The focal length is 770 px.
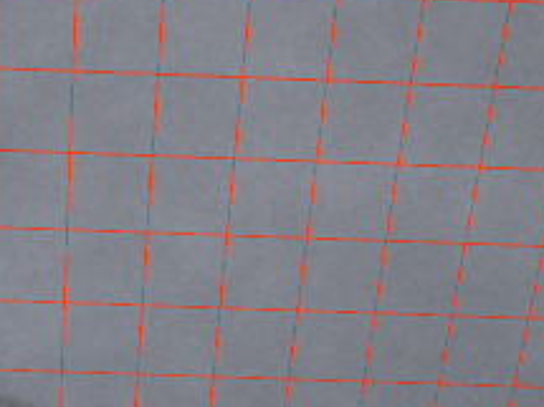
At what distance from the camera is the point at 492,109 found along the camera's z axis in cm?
17.1

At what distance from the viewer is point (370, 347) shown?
7.21 inches

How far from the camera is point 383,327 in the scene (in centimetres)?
18.2

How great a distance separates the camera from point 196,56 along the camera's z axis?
15.2cm

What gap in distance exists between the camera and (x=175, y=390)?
0.577 ft
